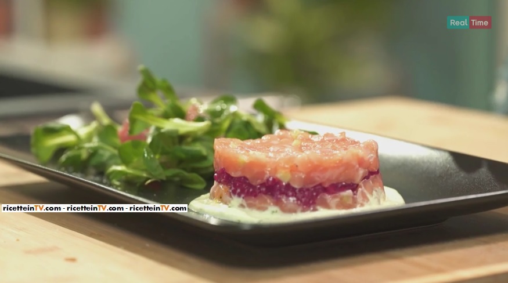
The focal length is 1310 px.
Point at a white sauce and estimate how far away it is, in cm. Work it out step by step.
Location: (281, 216)
Edge pixels: (190, 209), (404, 203)
Apparent size = sqrt((404 - 190)**2 + (209 - 203)**2) = 214 px
Real size ~ 10.1 cm
Distance from the camera = focal length * real size / apparent size = 1310 * 10.1 / 214 = 61.8 cm
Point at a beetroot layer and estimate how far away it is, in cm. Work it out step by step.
Location: (282, 188)
Edge pixels: (215, 180), (377, 174)
Apparent size = sqrt((377 - 215)**2 + (180 - 174)**2) = 162 px
Real size ~ 7.6 cm
Distance from the camera = focal length * real size / apparent size = 1310 * 7.6 / 162 = 61.5 cm
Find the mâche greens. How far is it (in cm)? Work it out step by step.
Location: (152, 137)
Edge pixels: (34, 154), (285, 119)
Apparent size = sqrt((285 - 34)**2 + (154 - 119)**2) = 253 px
Real size ~ 14.3 cm
Distance from the camera = focal length * real size / apparent size = 1310 * 14.3 / 253 = 74.0 cm
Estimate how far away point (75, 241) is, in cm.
61.1
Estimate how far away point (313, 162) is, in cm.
60.1
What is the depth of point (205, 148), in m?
0.718
